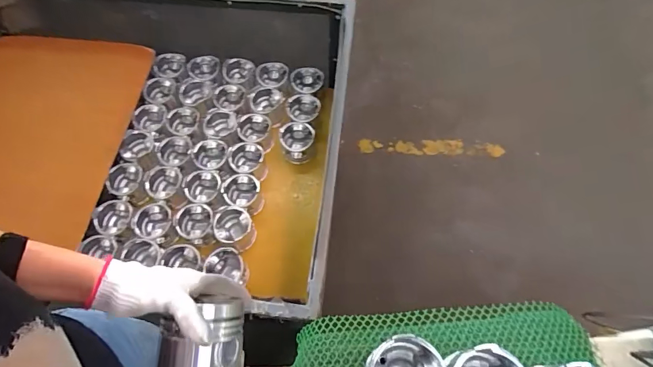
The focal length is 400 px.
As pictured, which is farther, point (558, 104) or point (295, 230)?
point (558, 104)

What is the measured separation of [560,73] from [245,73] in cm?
127.1

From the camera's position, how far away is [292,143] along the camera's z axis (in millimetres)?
1072

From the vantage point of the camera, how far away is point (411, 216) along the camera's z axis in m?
1.426

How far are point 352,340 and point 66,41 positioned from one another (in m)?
1.145

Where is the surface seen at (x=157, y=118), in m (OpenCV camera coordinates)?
(-0.459, -0.179, 1.067)

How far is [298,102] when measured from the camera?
1083 mm

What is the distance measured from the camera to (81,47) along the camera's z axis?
3.670ft

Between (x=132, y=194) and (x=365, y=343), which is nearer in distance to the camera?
(x=365, y=343)

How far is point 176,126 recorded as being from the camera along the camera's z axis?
106.3 cm

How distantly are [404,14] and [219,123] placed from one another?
104.5cm

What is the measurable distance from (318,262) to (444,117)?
1129mm

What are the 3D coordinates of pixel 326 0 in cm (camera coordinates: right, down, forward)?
(-0.1, -43.6, 93.9)

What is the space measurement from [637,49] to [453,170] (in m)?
0.972

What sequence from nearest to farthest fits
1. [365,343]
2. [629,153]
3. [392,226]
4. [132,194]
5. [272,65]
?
[365,343], [132,194], [272,65], [392,226], [629,153]

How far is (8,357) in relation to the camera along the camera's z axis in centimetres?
23.6

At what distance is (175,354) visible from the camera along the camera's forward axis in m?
0.405

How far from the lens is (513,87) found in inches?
62.23

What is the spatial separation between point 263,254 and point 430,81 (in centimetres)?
105.2

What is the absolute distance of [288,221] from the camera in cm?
101.2

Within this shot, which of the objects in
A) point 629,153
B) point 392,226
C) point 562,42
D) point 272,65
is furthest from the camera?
point 562,42

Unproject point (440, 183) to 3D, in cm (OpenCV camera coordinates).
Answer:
(41.2, -0.2, 147.9)

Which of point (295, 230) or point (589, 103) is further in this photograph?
point (589, 103)
